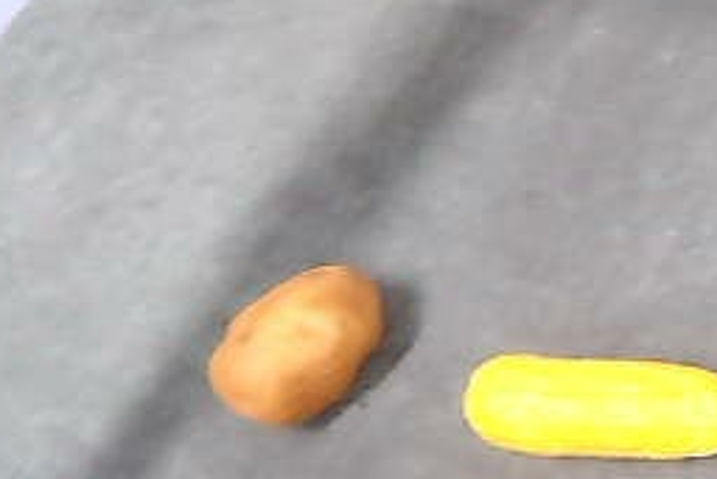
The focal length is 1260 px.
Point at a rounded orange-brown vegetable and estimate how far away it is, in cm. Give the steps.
Location: (295, 348)
Edges: (224, 399), (380, 295)
Span in pixels = sqrt((380 - 224)^2 + (399 - 295)^2) = 187 px
Physical span ≈ 9.2 cm
Depth = focal length * physical span / span in pixels = 1260 * 9.2 / 187 = 62.0 cm
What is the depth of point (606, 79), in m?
0.685
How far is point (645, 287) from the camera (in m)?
0.602
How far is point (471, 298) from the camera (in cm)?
64.3
